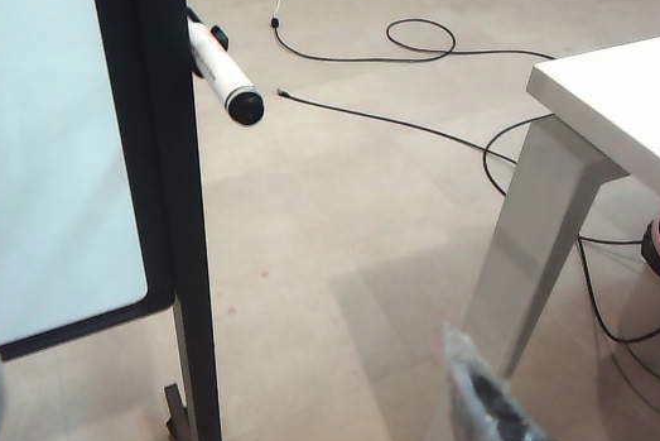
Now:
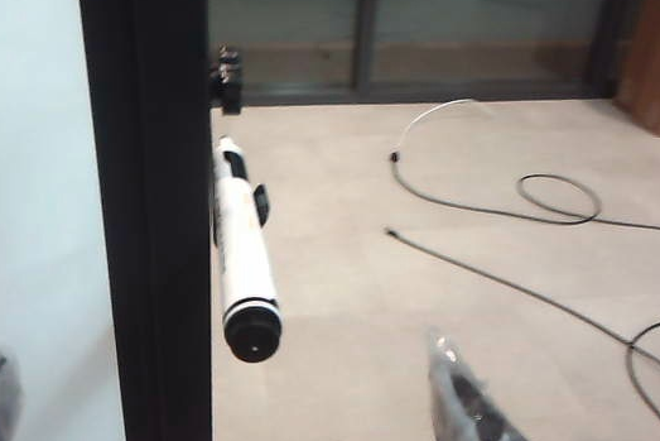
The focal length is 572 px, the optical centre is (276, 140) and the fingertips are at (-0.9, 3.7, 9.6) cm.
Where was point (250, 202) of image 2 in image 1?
[213, 37]
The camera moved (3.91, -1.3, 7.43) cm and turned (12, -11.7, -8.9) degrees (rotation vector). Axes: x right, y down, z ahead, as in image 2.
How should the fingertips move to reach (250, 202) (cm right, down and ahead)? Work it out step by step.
Match in image 1: (213, 37)
Lens distortion: small
With the camera's turn undone = (213, 37) rotated by (-12, 11.7, 8.9) degrees = (337, 159)
Shift in x = 337 − 250 = 87 px
Pixels from centre = 337 − 276 = 61 px
Depth = (focal length × move right − pixels from centre × move ahead) ÷ shift = (572 × 3.91 − 61 × 7.43) ÷ 87 = (2236.52 − 453.23) ÷ 87 = 1783.29 ÷ 87 = 20.5 cm
Right of the camera = (x − centre x) × depth ÷ focal length = (250 − 276) × 20.5 ÷ 572 = -0.9 cm
Down from the camera = (y − centre y) × depth ÷ focal length = (202 − 140) × 20.5 ÷ 572 = 2.2 cm
From the fingertips = (right, down, depth) − fingertips = (-0.9, 2.2, 20.5) − (-0.9, 3.7, 9.6) = (0.0, -1.5, 10.9) cm
Would closing now pinch that exact spot? no
